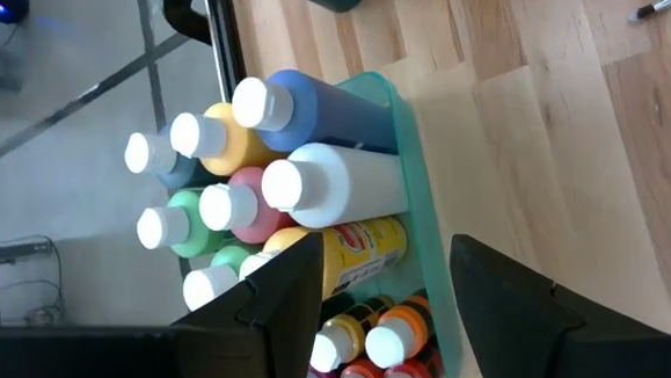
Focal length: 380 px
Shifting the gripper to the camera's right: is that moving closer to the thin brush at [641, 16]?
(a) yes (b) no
a
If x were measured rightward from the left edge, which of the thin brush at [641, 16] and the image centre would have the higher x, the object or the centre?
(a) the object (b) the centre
a
